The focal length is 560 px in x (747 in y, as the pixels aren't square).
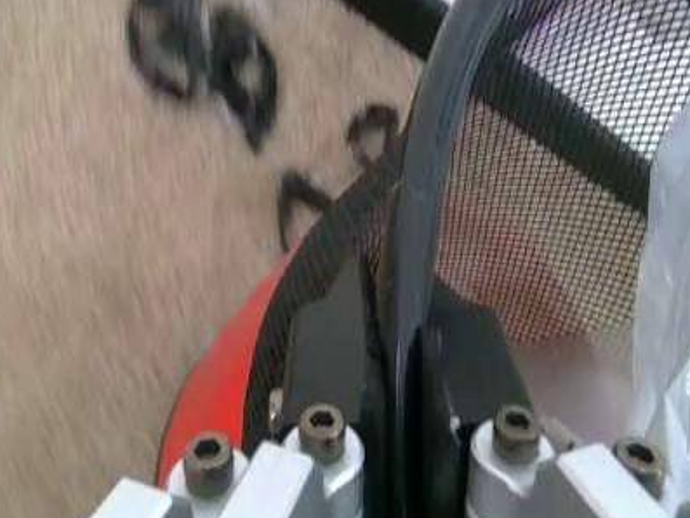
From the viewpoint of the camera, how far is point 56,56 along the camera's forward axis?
0.356 m

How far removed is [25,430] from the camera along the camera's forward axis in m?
0.310

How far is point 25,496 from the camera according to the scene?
0.304 metres

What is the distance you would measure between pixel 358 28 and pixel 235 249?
0.606ft

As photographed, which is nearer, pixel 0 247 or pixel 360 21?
pixel 0 247

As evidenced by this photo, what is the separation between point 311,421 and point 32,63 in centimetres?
33.5

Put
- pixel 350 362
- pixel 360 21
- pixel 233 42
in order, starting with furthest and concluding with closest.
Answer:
pixel 360 21
pixel 233 42
pixel 350 362

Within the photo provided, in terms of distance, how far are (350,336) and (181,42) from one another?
33.1 centimetres

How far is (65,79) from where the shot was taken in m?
0.356

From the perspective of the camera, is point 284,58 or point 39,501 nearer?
point 39,501

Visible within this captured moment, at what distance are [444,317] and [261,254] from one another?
0.967ft

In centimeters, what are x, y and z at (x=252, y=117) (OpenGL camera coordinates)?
(-6.6, 7.7, -41.5)

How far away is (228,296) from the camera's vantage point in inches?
15.09

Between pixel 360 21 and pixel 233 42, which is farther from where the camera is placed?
pixel 360 21

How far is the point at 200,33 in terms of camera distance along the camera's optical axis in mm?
404

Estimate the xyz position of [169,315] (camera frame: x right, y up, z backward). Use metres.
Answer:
(-0.112, -0.027, -0.361)

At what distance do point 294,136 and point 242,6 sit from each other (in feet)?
0.268

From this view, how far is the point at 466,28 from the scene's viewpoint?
0.401ft

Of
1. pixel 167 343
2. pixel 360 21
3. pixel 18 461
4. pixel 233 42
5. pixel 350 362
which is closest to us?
pixel 350 362

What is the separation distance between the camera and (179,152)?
0.385m

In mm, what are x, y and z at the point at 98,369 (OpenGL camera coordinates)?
(-148, -50, -335)

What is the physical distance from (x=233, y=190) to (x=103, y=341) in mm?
117

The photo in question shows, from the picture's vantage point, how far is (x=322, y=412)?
9.3 cm
